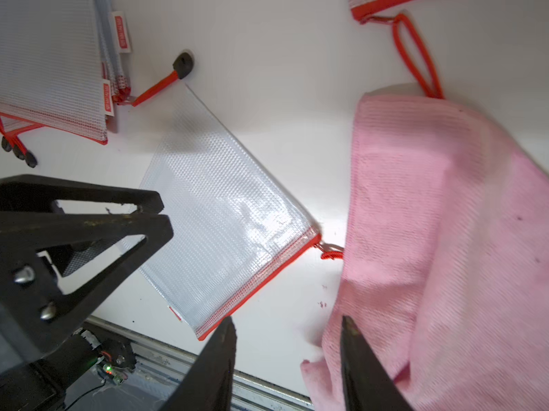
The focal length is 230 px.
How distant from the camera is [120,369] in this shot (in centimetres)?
41.8

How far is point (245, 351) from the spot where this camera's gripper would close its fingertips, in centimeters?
22.4

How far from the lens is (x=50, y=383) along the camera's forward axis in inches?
14.29

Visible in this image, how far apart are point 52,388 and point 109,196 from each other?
0.40 metres

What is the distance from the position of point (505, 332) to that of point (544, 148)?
4.51 inches

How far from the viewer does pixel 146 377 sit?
1.351 feet

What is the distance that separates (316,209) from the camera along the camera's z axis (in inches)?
7.39

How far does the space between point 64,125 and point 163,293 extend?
0.688 ft

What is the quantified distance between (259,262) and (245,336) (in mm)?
102

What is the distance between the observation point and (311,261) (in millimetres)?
206

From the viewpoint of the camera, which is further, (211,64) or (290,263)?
(290,263)

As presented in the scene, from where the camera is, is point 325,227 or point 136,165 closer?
point 325,227

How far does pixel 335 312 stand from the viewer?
0.20m

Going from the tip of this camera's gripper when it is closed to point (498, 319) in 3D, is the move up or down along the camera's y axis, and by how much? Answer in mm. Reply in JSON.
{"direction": "down", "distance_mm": 23}

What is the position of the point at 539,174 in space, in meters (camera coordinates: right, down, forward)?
(0.154, -0.016, 0.128)

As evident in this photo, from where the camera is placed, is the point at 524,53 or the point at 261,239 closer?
the point at 524,53

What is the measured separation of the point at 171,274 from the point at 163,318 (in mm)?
93

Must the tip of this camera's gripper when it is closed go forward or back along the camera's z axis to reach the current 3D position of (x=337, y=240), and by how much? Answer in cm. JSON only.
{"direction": "forward", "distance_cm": 9.5}

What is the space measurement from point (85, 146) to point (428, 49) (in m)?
0.33

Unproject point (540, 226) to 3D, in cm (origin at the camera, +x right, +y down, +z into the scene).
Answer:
(16.0, 1.2, 13.3)

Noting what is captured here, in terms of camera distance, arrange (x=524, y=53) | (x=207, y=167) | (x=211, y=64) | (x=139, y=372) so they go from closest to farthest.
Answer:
(x=524, y=53) < (x=211, y=64) < (x=207, y=167) < (x=139, y=372)

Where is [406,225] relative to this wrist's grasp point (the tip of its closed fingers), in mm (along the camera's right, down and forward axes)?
(91, -36, 68)

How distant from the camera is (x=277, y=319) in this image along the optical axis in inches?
9.64

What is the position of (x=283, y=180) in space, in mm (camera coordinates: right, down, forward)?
(8, -19, 191)

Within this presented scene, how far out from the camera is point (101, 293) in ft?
0.46

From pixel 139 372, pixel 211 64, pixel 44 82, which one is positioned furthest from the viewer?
pixel 139 372

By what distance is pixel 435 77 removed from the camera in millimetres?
134
